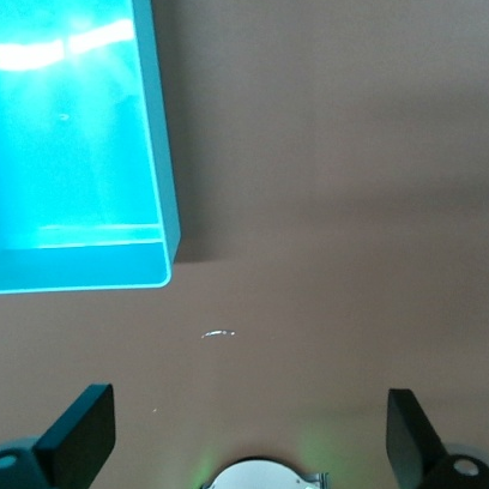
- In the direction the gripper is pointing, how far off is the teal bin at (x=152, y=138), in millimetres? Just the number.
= 278
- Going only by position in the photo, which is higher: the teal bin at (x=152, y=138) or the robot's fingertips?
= the teal bin at (x=152, y=138)
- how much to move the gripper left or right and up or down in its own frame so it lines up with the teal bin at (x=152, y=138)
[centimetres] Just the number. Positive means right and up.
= (-10.9, 13.1)
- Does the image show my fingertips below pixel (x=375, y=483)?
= no
